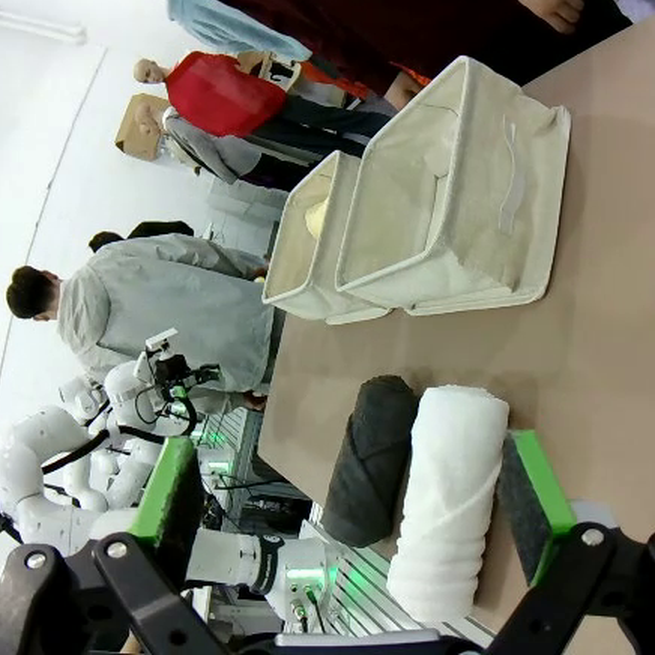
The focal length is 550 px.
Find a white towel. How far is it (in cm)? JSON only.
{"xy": [458, 482], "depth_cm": 45.3}
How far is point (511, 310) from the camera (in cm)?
54.7
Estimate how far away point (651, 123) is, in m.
0.42
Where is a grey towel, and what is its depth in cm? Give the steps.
Location: (370, 451)
Edges: (351, 546), (393, 375)
Size in pixels = sqrt((393 - 351)^2 + (546 - 375)^2) = 176 px
Real size: about 21.4 cm
Depth = focal length * real size / size in pixels = 550 * 21.4 / 176 = 66.9 cm
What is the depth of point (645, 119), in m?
0.43
